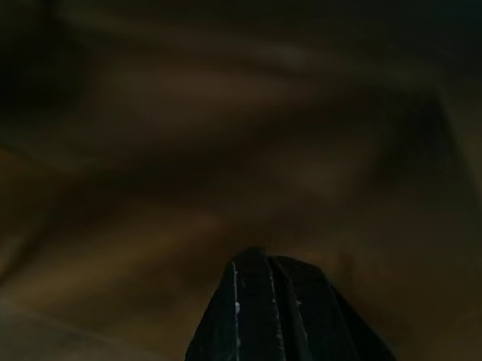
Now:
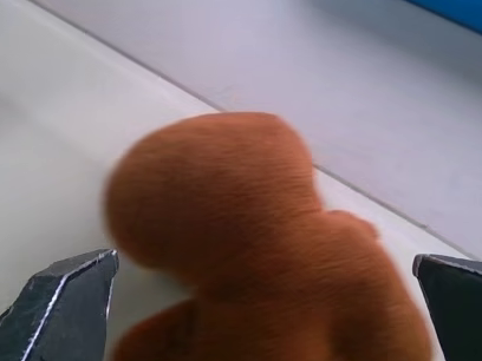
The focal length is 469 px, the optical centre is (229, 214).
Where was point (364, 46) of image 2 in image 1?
out of view
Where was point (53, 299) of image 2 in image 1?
on the gripper
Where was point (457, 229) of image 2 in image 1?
out of view
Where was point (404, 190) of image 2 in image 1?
out of view
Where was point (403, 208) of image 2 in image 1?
out of view
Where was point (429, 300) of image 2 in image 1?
on the gripper
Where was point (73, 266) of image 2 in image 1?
on the gripper
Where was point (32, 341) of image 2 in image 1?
on the gripper
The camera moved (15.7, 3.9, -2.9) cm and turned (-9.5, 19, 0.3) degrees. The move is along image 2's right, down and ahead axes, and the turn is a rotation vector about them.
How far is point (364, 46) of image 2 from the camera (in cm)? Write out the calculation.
Match in image 1: out of view, so can't triangulate
Estimated depth ≈ 23.6 cm
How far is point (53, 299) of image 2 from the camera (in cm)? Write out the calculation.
Match in image 1: it moves with the camera, so can't triangulate
Estimated depth ≈ 7.3 cm
